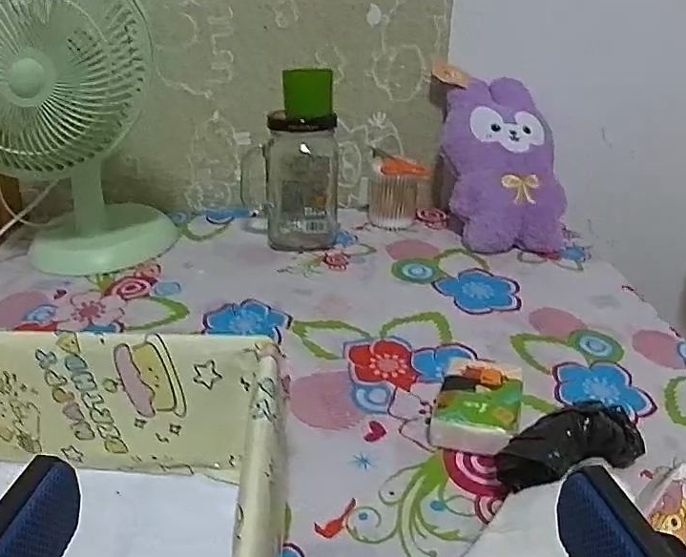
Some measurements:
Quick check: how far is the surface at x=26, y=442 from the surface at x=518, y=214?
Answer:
507 millimetres
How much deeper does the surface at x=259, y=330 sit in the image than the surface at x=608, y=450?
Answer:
153 millimetres
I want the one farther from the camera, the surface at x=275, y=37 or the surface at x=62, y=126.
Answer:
The surface at x=275, y=37
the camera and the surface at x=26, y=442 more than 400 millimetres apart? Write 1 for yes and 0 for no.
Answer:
0
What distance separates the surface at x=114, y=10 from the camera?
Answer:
428 millimetres
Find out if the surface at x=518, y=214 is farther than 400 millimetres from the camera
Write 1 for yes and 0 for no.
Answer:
1
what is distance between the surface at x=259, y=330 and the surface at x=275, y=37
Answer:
370 millimetres
